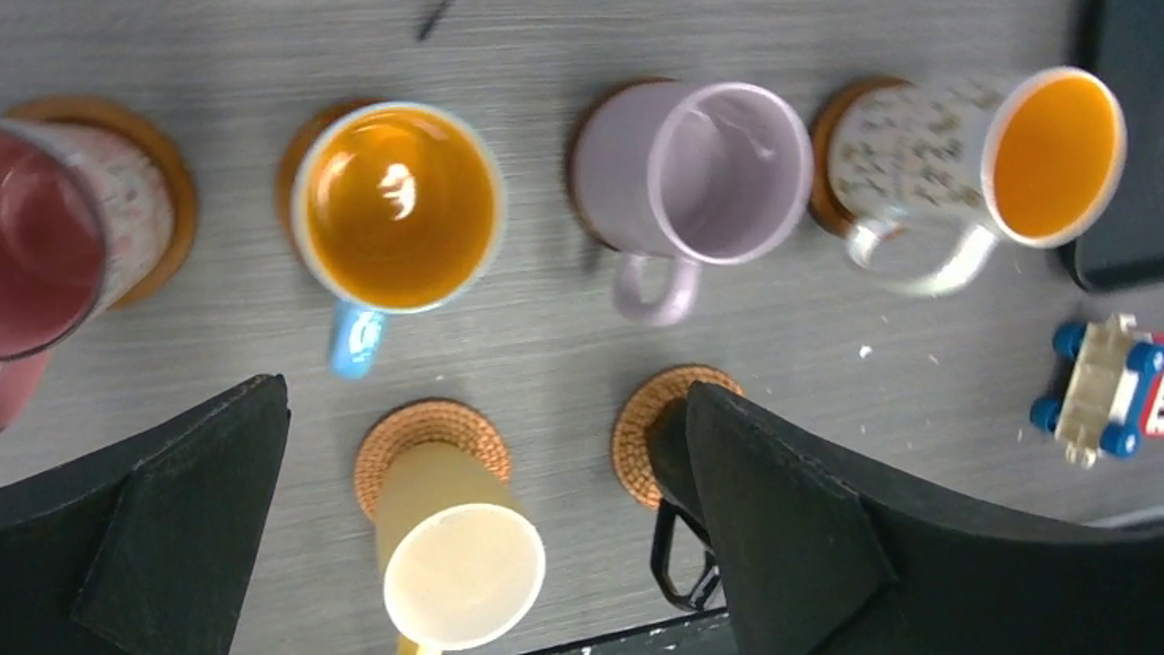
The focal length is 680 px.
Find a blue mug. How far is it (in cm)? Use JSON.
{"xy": [391, 189], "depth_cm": 38.2}
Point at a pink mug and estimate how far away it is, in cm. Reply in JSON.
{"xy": [7, 219], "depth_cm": 33.8}
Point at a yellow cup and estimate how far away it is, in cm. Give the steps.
Pixel: (460, 551)
Endpoints: (380, 569), (539, 538)
Span in the image = √((539 − 380)² + (569 − 538)²) = 162 px
Physical span ≈ 8.1 cm
Distance from the camera = focal length × physical span ÷ span in the image = 680 × 8.1 ÷ 162 = 34.0 cm
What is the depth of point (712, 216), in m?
0.41
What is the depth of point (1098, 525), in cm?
60.7
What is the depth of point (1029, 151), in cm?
38.5
